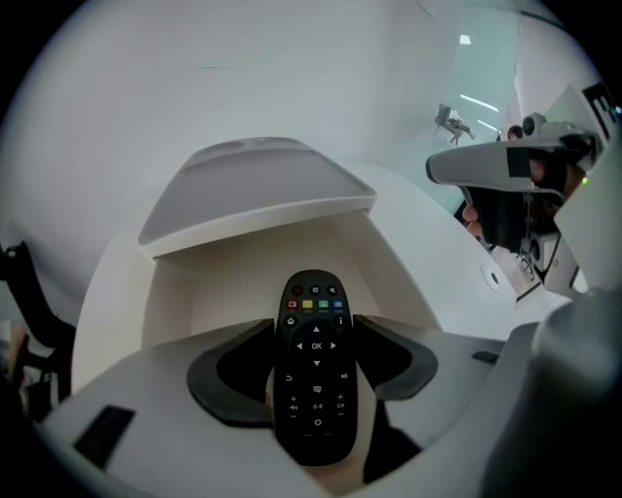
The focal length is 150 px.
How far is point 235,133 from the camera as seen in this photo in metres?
0.288

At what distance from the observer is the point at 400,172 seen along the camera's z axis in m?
0.545

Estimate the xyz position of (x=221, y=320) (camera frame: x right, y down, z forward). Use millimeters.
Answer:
(-91, 72, 125)

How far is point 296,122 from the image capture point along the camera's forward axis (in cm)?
31.7

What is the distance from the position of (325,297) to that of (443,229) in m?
0.323

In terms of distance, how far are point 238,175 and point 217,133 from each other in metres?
0.295

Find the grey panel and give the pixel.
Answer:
[258,186]

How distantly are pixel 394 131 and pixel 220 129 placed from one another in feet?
1.806

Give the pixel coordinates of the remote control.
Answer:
(313, 374)

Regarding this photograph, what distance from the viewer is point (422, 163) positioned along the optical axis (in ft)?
1.730

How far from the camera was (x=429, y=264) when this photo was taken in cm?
18.5

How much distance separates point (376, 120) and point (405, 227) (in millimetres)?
398

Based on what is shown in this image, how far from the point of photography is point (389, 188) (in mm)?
338

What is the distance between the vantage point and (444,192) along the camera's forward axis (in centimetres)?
70.1

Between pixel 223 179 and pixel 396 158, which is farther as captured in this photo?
pixel 396 158

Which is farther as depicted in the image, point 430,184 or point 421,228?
point 430,184

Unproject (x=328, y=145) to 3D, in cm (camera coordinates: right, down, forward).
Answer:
(5.1, -31.4, 39.2)

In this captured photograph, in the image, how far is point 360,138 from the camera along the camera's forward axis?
399mm
